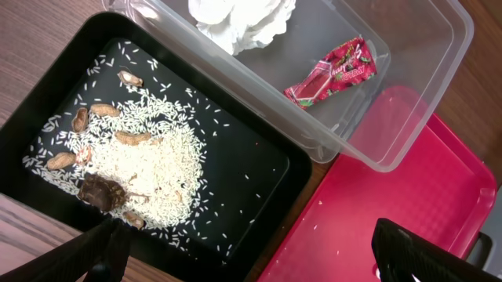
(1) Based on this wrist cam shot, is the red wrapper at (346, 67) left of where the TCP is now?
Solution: no
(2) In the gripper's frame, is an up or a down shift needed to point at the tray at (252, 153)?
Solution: down
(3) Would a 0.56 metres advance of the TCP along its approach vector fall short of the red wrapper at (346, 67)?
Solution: no
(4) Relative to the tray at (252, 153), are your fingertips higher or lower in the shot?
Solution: lower
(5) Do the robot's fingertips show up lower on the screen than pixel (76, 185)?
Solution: yes
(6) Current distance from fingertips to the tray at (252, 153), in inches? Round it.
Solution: ~9 inches
